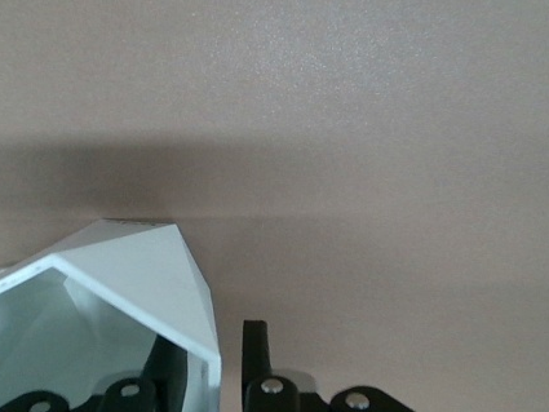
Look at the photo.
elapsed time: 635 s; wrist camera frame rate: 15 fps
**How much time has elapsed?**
635 s

**Let me check the distance from the spot at (25, 354) to the surface at (233, 127). No need to be exact.**
0.12m

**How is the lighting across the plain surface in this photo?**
It is dim and uneven, with a soft dark shadow band on the left side.

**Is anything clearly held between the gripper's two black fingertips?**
No, the gap between them looks empty.

**At what distance from the camera does the spot at (25, 354) appear? No need to be exact.**
It's about 0.18m away.

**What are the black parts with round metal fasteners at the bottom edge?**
They appear to be the fingers of the gripper.

